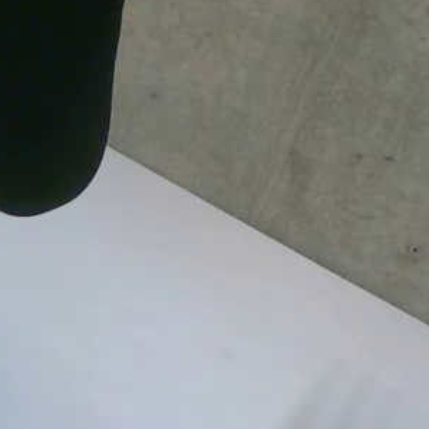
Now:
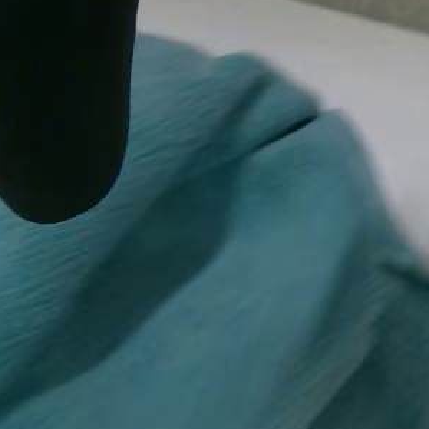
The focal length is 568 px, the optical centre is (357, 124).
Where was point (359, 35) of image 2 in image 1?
[250, 254]
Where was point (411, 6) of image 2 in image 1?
[309, 233]
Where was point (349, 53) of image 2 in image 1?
[231, 277]
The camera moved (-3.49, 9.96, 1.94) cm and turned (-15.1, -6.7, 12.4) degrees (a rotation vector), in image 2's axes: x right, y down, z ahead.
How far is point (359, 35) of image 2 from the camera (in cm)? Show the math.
Match in image 1: (250, 254)
Lens distortion: small
Without the rotation = (250, 254) rotated by (15.1, 6.7, -12.4) degrees = (333, 114)
Shift in y = 114 - 35 = 79 px
Pixels from centre = 114 - 124 = -10 px
Depth = (focal length · move down - pixels from centre · move ahead) / shift = (568 · 9.96 - (-10) · 1.94) / 79 = (5657.28 - (-19.4)) / 79 = 5676.68 / 79 = 71.9 cm
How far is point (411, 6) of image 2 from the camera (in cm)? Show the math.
Match in image 1: (309, 233)
Lens distortion: small
Without the rotation = (309, 233) rotated by (15.1, 6.7, -12.4) degrees = (384, 83)
Shift in y = 83 - 6 = 77 px
Pixels from centre = 83 - 124 = -41 px
Depth = (focal length · move down - pixels from centre · move ahead) / shift = (568 · 9.96 - (-41) · 1.94) / 77 = (5657.28 - (-79.54)) / 77 = 5736.82 / 77 = 74.5 cm
